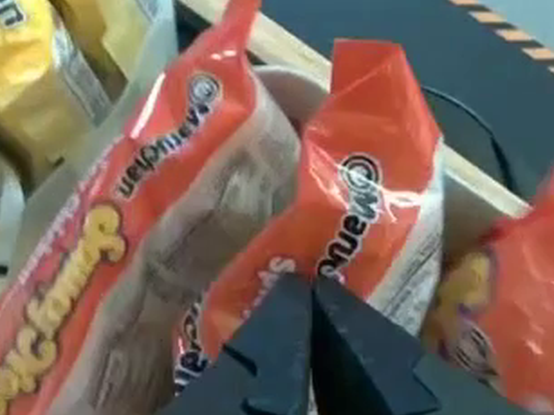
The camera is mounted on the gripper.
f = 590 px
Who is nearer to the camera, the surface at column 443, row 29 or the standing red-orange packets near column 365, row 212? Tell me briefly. Closer: the standing red-orange packets near column 365, row 212
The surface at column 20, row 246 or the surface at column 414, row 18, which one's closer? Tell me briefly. The surface at column 20, row 246.
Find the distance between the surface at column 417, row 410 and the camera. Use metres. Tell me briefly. Looks like 0.062 metres.
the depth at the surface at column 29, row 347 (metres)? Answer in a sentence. I'd estimate 0.121 metres.
